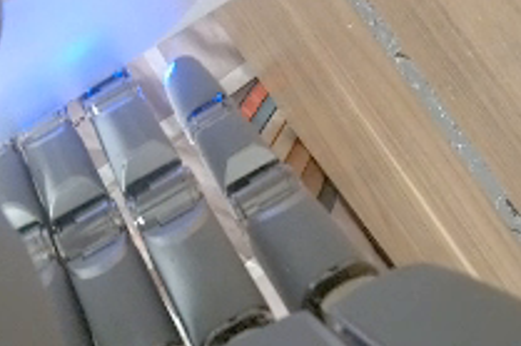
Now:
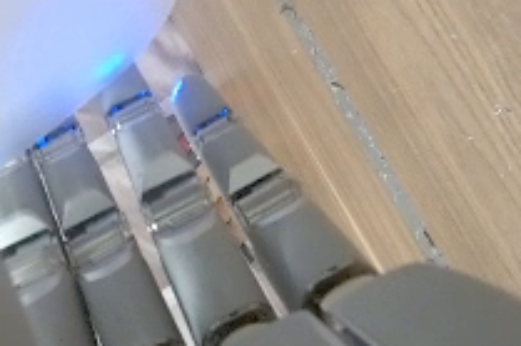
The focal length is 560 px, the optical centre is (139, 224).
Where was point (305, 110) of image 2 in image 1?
[363, 86]
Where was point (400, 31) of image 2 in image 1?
out of view
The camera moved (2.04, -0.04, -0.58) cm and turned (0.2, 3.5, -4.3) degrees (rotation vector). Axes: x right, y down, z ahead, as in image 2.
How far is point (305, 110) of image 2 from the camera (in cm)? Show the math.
In image 1: (363, 86)
Lens distortion: small, but non-square pixels can throw off triangulation
Depth by eye ≈ 44.1 cm
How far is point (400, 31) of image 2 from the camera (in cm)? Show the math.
In image 1: out of view, so can't triangulate
Depth by eye ≈ 28.6 cm
